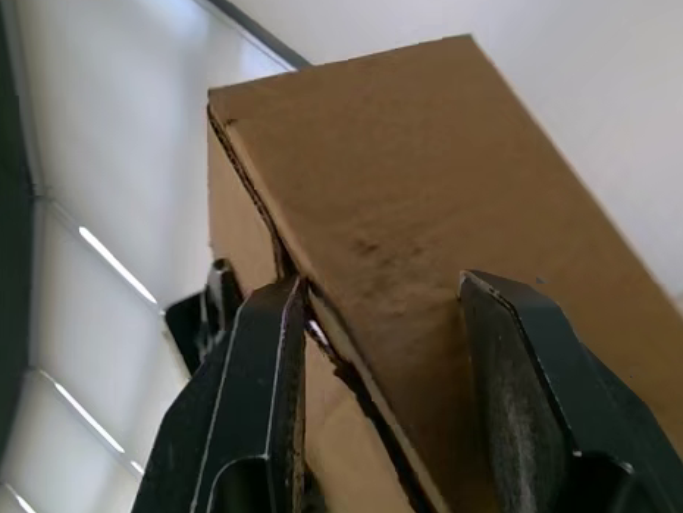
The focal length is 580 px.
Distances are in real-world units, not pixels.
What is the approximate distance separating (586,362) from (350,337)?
4.1 cm

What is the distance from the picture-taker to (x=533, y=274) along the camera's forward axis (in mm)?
112

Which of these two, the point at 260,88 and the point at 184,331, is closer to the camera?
the point at 260,88

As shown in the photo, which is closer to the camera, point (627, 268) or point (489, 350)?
point (489, 350)

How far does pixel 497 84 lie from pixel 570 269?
0.046 meters

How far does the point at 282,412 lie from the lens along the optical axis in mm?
66

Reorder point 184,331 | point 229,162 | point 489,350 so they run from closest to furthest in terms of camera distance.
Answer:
1. point 489,350
2. point 229,162
3. point 184,331

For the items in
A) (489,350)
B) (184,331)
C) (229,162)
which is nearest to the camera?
(489,350)

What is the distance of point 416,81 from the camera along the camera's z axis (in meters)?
0.126

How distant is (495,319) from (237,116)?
64mm

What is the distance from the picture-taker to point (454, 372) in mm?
98

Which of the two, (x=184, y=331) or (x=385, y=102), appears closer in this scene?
(x=385, y=102)

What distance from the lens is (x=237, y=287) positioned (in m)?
0.144

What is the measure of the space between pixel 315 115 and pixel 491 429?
0.227 feet

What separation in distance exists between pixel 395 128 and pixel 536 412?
7.0 centimetres

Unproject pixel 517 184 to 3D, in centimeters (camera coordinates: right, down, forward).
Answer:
(3.7, -1.5, 12.1)

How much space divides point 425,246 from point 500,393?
38 mm

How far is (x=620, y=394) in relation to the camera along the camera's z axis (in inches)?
2.54

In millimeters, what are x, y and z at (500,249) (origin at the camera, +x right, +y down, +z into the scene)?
(31, -1, 113)

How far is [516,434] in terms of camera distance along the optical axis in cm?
7.2

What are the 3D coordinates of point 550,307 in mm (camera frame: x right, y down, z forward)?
(28, 7, 76)

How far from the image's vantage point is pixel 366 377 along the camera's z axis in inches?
3.82

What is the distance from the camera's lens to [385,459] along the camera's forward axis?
0.103 m
